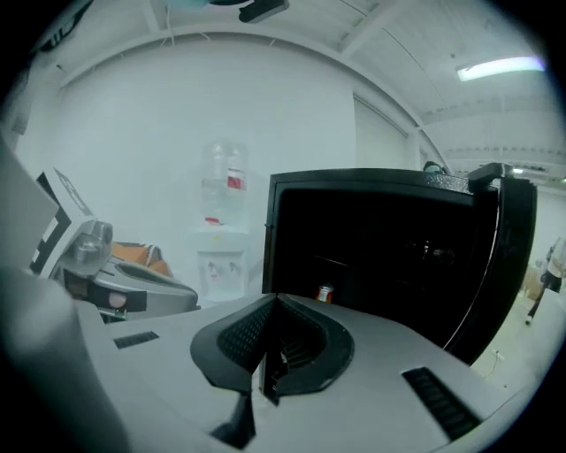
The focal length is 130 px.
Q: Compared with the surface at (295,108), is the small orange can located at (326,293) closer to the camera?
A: Yes
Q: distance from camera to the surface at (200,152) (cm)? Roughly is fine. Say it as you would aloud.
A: Seventy-seven centimetres
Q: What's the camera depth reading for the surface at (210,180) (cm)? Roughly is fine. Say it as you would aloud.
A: Sixty-two centimetres
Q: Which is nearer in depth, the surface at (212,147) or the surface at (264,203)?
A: The surface at (212,147)
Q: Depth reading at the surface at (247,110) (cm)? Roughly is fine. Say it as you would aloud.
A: Eighty centimetres
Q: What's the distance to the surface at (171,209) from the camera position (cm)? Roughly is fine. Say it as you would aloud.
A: Seventy-seven centimetres
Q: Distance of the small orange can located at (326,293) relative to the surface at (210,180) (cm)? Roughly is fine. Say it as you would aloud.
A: Seventy-three centimetres
